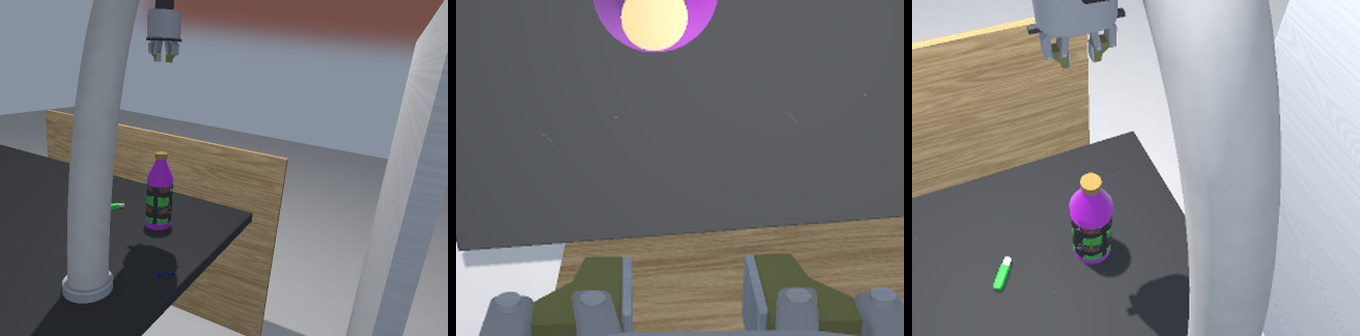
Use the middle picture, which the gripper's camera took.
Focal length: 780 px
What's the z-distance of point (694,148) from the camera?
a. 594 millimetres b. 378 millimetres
a.
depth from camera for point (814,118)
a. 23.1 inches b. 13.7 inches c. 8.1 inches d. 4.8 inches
a.
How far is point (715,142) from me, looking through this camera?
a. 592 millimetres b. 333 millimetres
a.
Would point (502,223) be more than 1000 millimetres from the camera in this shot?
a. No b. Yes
a.
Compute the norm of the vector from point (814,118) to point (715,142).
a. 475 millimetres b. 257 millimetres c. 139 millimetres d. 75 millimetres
d.
